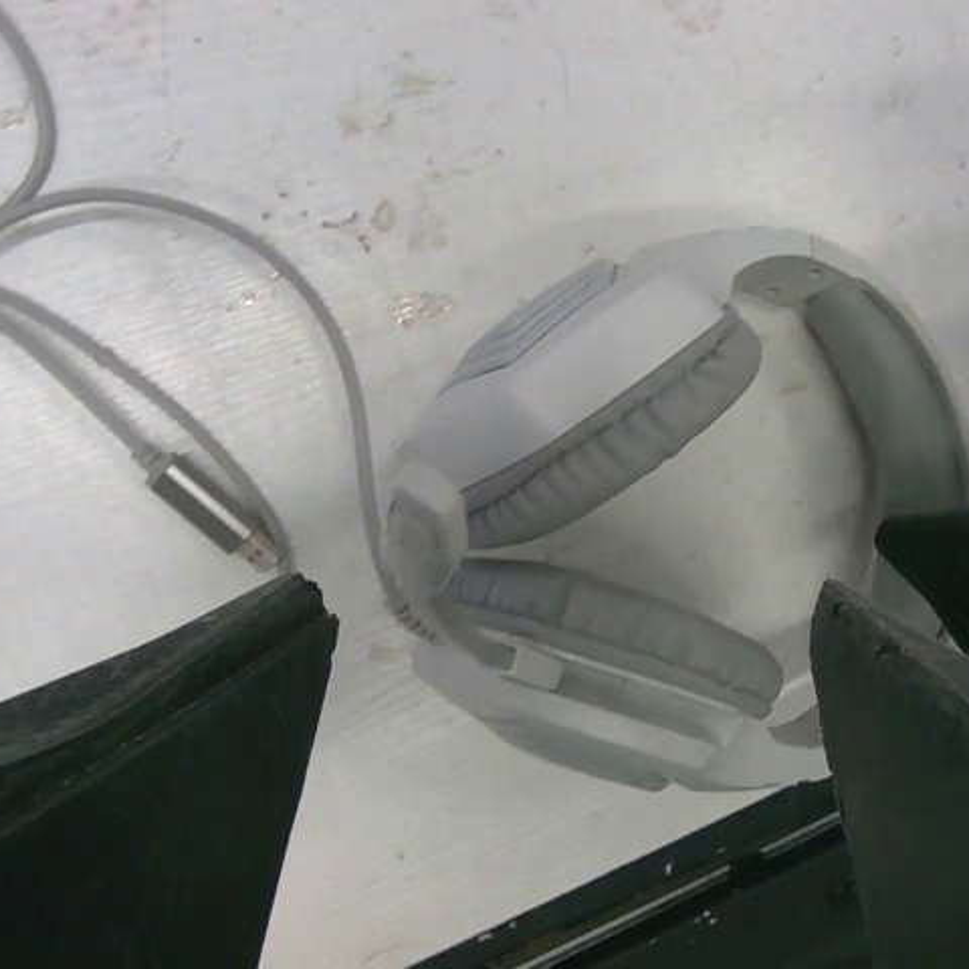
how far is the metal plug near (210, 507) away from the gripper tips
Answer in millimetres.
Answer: 181
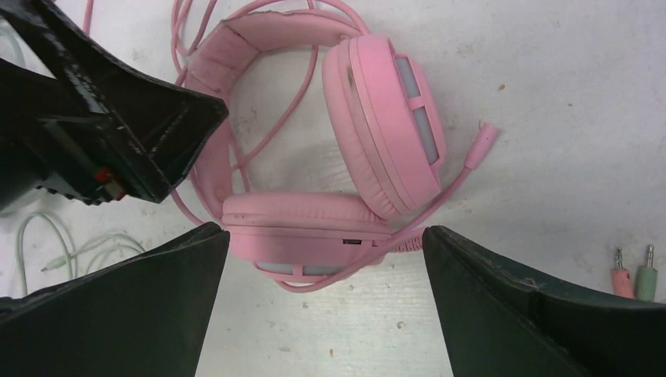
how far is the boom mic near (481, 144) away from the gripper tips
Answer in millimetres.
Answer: 144
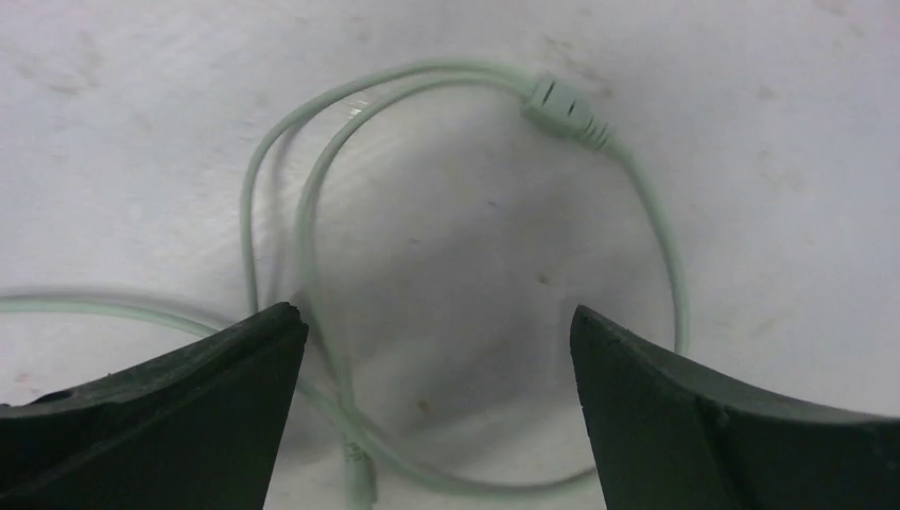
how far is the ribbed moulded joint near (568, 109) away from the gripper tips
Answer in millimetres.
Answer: 78
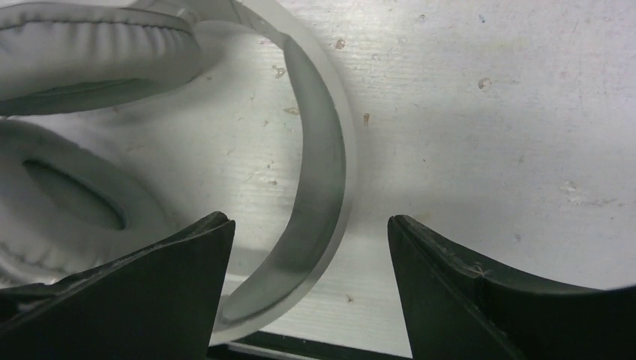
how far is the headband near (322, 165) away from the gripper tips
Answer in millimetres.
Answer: 27
